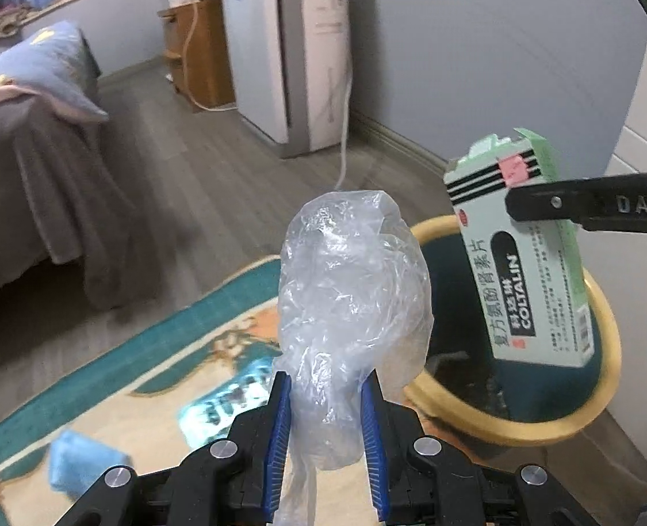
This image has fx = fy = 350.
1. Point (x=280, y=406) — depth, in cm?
9.9 cm
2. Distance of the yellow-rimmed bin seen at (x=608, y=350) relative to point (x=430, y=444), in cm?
30.8 cm
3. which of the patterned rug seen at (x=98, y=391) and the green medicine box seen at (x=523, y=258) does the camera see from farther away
The patterned rug
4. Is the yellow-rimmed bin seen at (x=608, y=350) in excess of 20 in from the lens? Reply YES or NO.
NO
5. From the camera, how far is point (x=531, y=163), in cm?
15.4 cm
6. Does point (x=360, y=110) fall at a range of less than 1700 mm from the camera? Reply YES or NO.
YES
